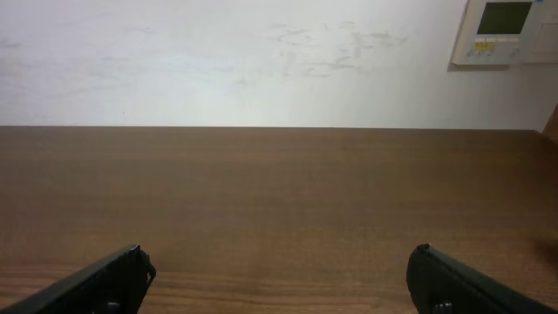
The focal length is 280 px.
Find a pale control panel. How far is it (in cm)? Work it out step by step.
Pixel: (506, 30)
Edges: (459, 32), (535, 32)
Span in the image = 535 − 459 = 76 px
True span ≈ 13.9 cm
Distance = focal length × true span / span in the image = 280 × 13.9 / 76 = 51.2 cm
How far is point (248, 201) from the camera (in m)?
0.40
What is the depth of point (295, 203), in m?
0.39
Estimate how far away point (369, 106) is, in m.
0.61
